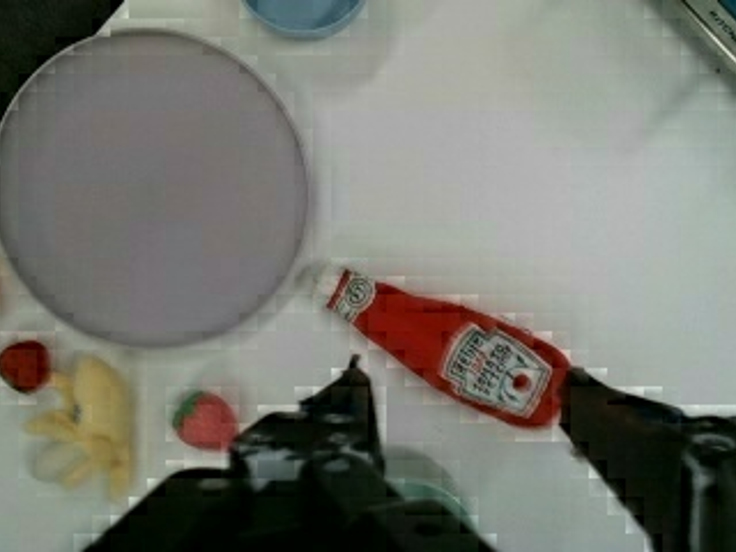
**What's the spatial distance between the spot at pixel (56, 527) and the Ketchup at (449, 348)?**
34.3 cm

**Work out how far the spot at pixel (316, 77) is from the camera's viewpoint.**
57.5 cm

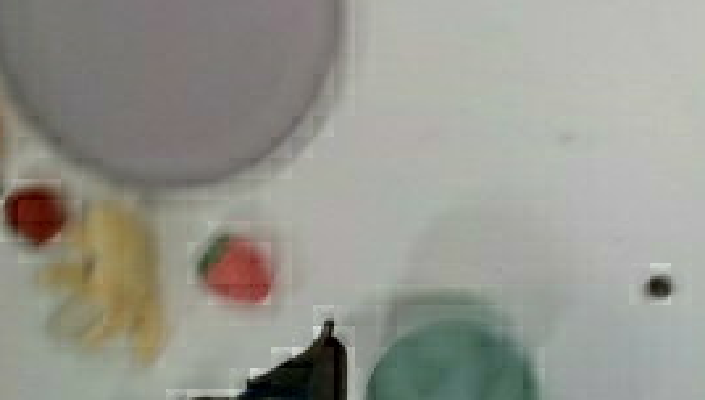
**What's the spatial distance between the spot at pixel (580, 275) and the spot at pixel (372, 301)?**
15.1 cm

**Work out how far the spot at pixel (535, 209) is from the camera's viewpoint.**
58.3 cm

